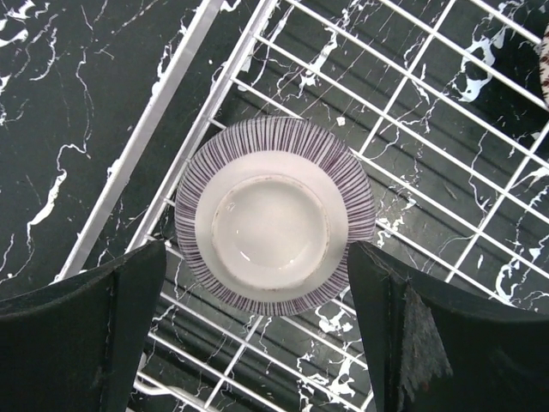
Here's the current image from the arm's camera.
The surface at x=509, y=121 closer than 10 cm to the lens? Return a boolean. false
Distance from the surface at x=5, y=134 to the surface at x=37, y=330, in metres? 0.243 m
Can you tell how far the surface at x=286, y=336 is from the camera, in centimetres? Approximately 25.2 cm.
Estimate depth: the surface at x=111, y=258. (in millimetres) 250 mm or so.
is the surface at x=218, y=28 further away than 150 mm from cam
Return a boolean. true
